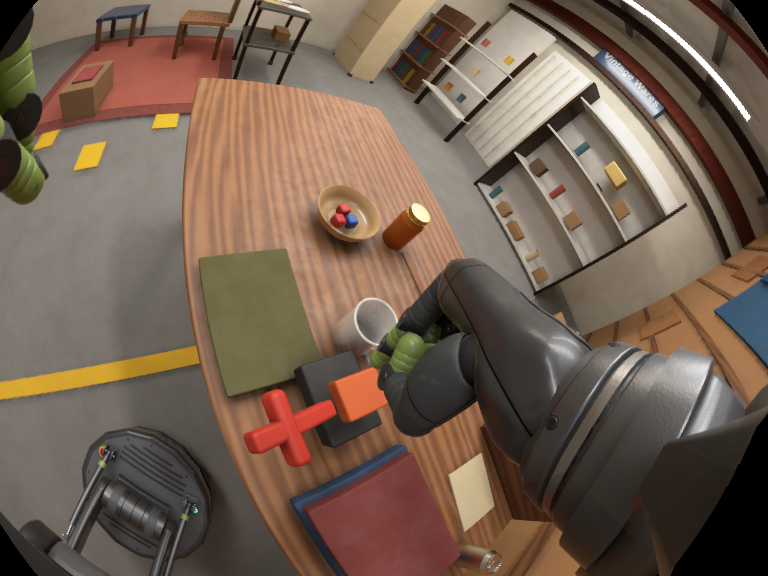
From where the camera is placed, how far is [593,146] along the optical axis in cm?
234.7

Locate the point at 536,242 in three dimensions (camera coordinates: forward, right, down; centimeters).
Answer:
(326.4, 207.6, -61.9)

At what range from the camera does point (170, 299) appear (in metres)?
1.004

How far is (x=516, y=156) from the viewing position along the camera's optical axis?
302.5 centimetres

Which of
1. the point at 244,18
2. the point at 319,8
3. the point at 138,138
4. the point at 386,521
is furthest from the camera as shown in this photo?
the point at 319,8

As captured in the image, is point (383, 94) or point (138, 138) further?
point (383, 94)

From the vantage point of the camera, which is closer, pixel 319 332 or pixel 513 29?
pixel 319 332

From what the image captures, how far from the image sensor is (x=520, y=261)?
323.4 cm

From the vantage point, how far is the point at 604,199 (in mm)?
2184

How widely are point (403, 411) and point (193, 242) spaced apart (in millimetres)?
515

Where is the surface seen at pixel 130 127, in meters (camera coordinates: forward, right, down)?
(1.092, -1.835, -1.162)

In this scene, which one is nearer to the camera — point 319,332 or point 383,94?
point 319,332

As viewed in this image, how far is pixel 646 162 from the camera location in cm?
185.8

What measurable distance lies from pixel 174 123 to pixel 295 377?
2137 millimetres

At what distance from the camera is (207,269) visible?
409 mm

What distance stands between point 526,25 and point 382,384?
626.1 centimetres

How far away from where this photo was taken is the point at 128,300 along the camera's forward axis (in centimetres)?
86.8

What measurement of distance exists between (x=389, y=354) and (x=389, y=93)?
15.171ft

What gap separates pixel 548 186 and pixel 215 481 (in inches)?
166.24

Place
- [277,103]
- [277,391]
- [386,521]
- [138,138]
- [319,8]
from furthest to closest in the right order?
[319,8], [138,138], [277,103], [386,521], [277,391]

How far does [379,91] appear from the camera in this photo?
339.2 centimetres

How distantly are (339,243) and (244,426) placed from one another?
44.4 cm

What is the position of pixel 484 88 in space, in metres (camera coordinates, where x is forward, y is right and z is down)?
(3.992, 1.935, -3.841)
